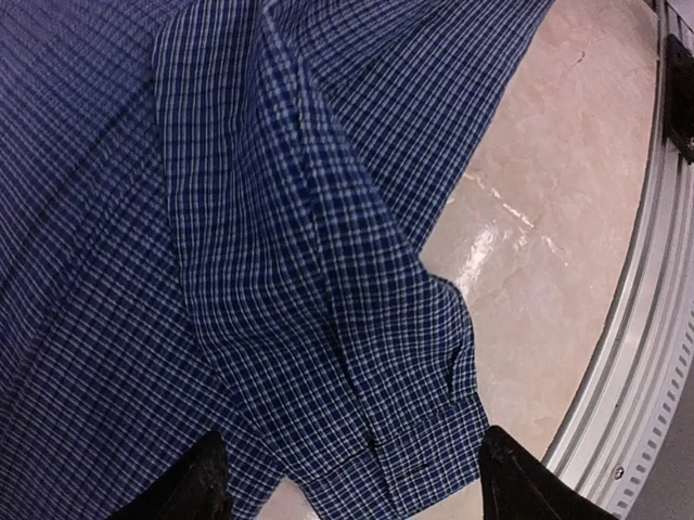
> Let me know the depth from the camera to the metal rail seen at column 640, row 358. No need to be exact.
23 cm, roughly.
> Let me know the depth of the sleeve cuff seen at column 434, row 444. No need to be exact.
18 cm, roughly.
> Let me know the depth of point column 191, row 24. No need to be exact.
18 cm, roughly.
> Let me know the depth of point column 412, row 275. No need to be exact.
15 cm, roughly.
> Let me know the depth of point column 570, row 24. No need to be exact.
26 cm, roughly.
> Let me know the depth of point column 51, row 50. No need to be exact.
17 cm, roughly.
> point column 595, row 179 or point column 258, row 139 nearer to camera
Point column 258, row 139.
